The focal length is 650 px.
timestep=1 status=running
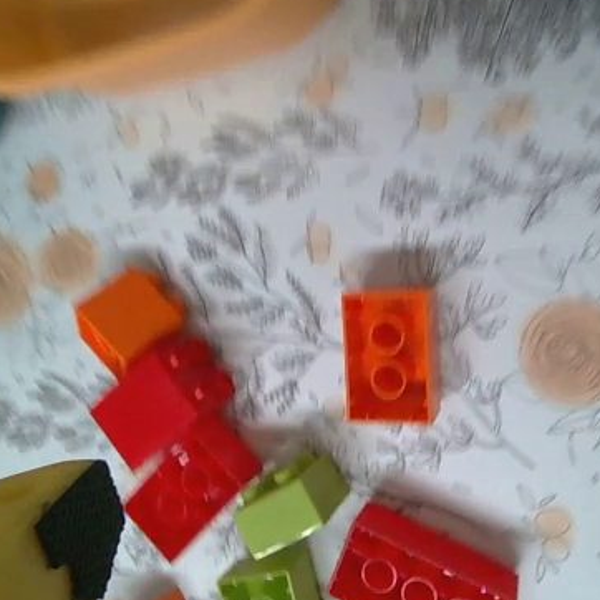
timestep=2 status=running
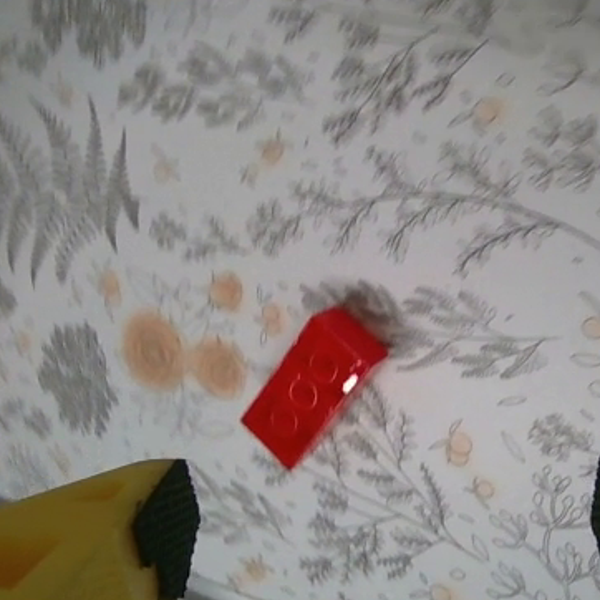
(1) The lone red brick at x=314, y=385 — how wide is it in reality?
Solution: Best guess: 3.1 centimetres.
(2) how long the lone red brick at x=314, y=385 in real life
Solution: My estimate is 6.7 centimetres.
